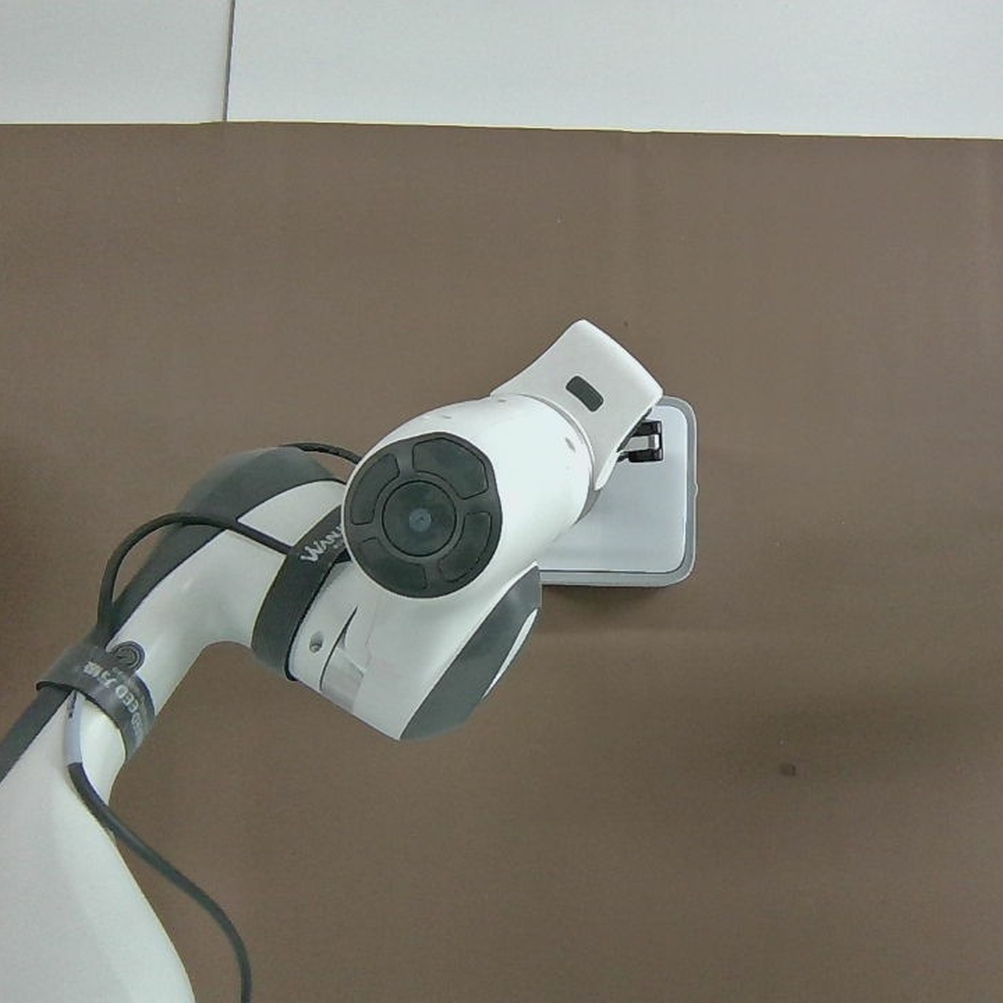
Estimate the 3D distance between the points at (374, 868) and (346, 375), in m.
0.444
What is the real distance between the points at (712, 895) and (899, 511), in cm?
38.2
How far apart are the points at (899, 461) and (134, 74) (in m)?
0.830
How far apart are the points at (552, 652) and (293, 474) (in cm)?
41.5
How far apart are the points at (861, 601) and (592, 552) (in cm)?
27.3
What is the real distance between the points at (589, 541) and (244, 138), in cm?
53.8
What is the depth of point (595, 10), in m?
0.957
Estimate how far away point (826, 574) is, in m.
0.874
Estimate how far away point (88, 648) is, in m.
0.422
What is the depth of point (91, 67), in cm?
93.9
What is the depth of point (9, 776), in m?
0.385
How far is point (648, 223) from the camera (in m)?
0.921
